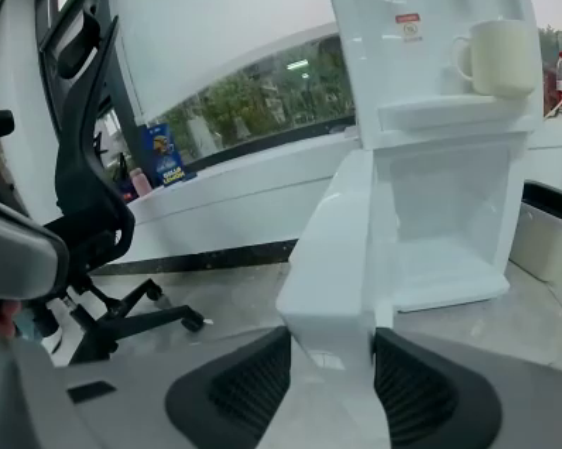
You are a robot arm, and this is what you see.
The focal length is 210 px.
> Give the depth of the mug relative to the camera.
12.5 centimetres.
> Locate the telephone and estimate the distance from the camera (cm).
Not found.
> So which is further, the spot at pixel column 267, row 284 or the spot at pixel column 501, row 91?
The spot at pixel column 267, row 284.
